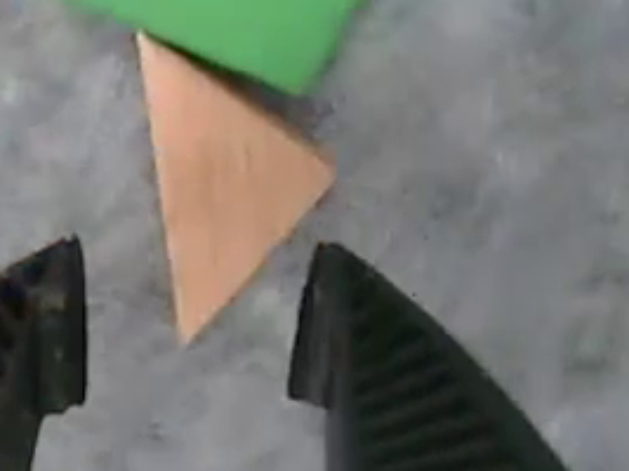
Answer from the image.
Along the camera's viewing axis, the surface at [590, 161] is 6.4 inches out.
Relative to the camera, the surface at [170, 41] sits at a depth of 5.3 inches.
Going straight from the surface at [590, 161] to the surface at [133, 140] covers 2.6 inches.
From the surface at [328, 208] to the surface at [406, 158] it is 0.5 inches.
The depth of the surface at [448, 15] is 5.7 inches.
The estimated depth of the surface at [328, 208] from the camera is 6.2 inches.
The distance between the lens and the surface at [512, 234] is 6.5 inches.
